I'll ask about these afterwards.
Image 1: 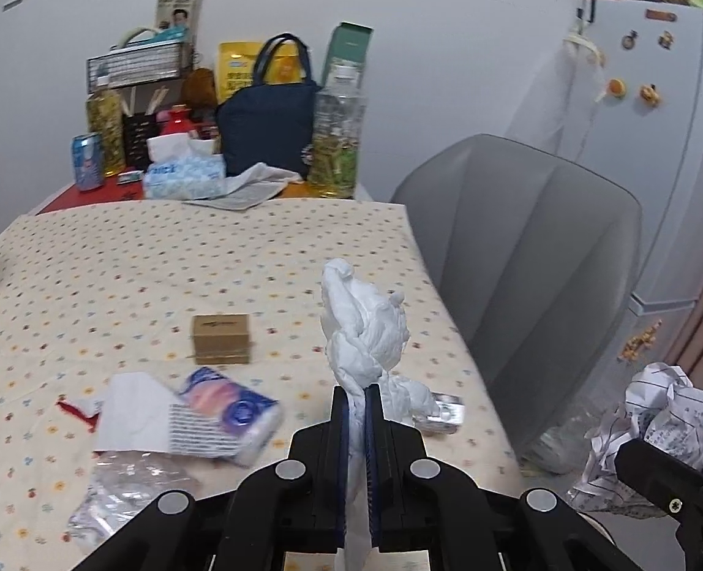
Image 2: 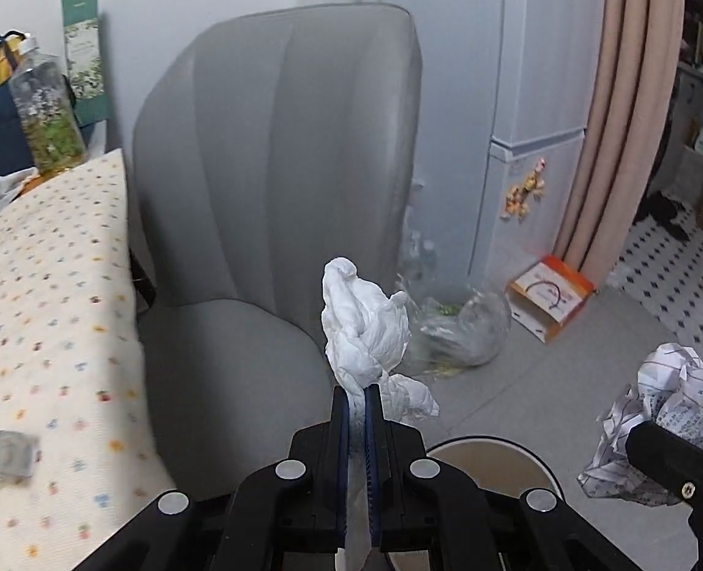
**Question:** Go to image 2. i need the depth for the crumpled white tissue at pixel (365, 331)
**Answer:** About 0.127 meters.

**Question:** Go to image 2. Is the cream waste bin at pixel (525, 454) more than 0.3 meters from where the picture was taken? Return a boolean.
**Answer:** True

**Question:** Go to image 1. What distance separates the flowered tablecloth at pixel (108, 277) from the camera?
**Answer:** About 0.364 meters.

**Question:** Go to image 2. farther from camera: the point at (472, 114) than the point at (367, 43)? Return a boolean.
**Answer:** True

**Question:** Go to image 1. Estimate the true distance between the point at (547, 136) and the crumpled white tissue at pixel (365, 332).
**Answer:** Around 1.207 meters.

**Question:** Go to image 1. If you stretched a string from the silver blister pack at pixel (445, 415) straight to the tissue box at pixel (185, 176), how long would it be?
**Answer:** 0.522 meters

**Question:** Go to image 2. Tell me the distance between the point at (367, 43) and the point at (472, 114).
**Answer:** My estimate is 0.544 meters.

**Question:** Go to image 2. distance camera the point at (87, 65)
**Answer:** It's 0.575 meters away.

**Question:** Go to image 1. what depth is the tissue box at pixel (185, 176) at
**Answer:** I'd say 0.545 meters.

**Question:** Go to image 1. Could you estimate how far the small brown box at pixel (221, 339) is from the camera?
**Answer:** Its depth is about 0.274 meters.

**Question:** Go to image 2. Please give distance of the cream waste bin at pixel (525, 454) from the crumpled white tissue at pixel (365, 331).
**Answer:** The distance is about 0.425 meters.

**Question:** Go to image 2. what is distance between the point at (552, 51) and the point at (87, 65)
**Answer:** 1.027 meters or so.

